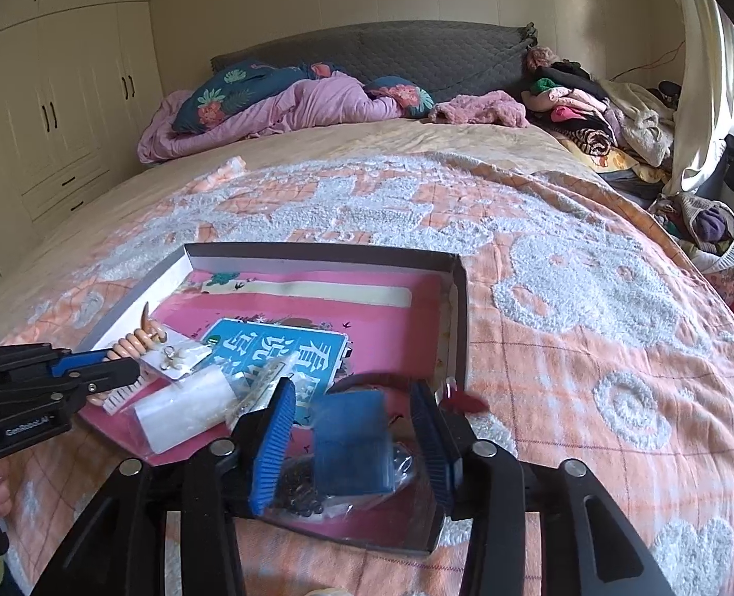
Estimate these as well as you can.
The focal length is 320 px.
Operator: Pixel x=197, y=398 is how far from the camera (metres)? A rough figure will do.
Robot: Roughly 0.18 m
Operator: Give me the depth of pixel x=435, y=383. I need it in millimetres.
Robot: Roughly 200 mm
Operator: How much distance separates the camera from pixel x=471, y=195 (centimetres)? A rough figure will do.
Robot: Roughly 47 cm
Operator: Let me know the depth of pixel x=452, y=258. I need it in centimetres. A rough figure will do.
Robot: Roughly 26 cm
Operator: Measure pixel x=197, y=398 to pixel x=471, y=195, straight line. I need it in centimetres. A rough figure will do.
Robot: Roughly 47 cm
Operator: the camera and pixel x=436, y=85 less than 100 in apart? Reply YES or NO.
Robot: YES
